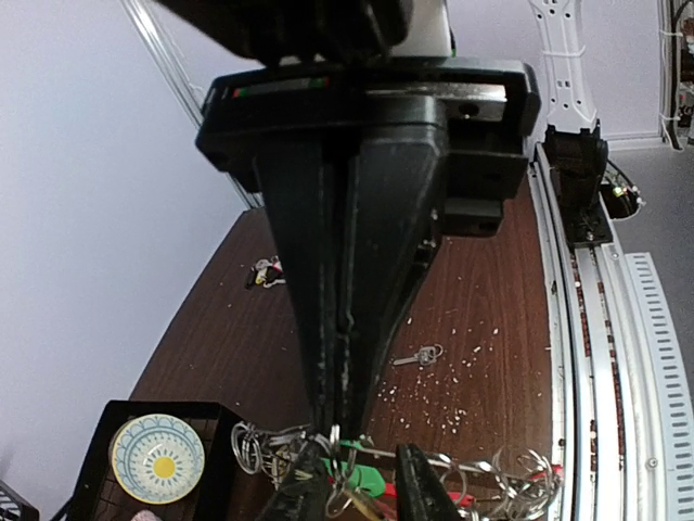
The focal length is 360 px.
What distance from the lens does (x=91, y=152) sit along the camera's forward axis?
0.553m

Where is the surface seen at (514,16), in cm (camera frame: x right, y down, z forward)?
(27.1, -43.9, 48.5)

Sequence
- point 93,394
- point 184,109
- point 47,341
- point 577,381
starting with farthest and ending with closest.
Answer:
1. point 184,109
2. point 93,394
3. point 47,341
4. point 577,381

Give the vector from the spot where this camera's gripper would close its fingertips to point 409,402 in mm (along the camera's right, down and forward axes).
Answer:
(58, 97, 302)

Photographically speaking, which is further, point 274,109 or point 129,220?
point 129,220

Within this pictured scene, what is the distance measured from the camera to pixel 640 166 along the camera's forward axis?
49.6 cm

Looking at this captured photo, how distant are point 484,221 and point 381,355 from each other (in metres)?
0.064

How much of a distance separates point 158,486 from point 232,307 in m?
0.354

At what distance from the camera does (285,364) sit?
507 mm

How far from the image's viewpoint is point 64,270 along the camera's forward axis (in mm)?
502

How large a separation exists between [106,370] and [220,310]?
25.9 centimetres

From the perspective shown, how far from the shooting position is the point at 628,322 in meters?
0.343

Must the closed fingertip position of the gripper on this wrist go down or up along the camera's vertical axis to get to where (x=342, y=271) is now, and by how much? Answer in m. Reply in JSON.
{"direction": "up", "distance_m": 0.052}

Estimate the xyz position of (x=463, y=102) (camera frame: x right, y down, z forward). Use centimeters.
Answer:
(2.8, -4.4, 8.7)

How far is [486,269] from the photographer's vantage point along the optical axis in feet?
1.610

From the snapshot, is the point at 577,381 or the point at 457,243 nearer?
the point at 577,381

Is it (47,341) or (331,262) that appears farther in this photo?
(47,341)

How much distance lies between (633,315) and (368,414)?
0.410 meters

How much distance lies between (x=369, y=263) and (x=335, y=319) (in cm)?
1.6

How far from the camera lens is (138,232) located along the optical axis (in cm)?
65.4

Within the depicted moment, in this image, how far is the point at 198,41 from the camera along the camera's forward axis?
2.158 feet

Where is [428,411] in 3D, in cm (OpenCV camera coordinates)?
(7.9, 15.5, 37.7)

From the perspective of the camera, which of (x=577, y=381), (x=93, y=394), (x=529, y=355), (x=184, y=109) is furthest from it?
(x=184, y=109)

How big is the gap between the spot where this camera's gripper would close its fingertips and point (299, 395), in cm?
38.9

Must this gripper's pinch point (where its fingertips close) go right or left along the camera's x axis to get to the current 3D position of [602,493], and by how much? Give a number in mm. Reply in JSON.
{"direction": "right", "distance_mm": 224}

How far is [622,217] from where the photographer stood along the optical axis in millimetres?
445

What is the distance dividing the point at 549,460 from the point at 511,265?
27.1cm
